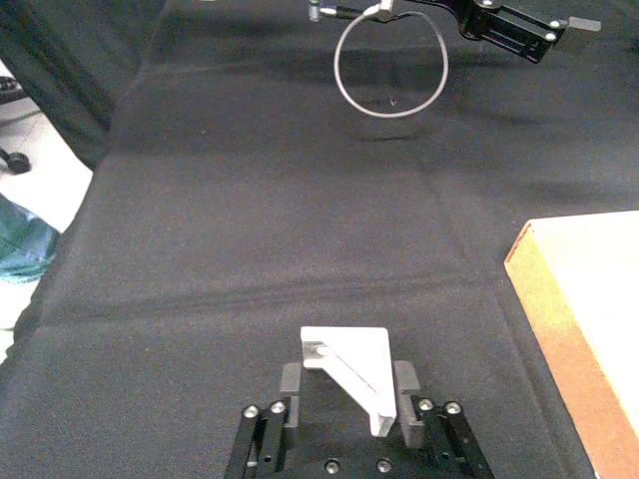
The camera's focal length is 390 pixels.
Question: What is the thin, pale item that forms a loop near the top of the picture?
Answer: It is a cable.

Question: how far point [411, 390] from the spot located at [347, 368]
Reply in plain English.
Answer: About 29 millimeters, straight-line.

Question: What distance separates the spot located at [347, 368] from the camera? Reply in plain English.
Answer: 175 millimeters or so.

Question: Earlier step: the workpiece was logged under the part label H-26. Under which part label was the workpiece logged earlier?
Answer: The workpiece was logged under the part label H-26.

Question: Which is closer: point [235, 397], point [96, 248]? Reply in plain English.
Answer: Point [235, 397] is nearer.

Question: I'd like to know the distance between point [622, 94] and point [521, 429]. Reply in plain English.
Answer: Roughly 334 millimeters.

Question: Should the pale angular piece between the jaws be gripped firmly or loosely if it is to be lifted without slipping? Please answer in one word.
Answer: Firmly

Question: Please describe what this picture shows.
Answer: A gripper with dark jaws is positioned around a pale angular bracket-like piece on a black cloth, with a cardboard box to the right and another piece of black robotic equipment with a looped cable at the top.

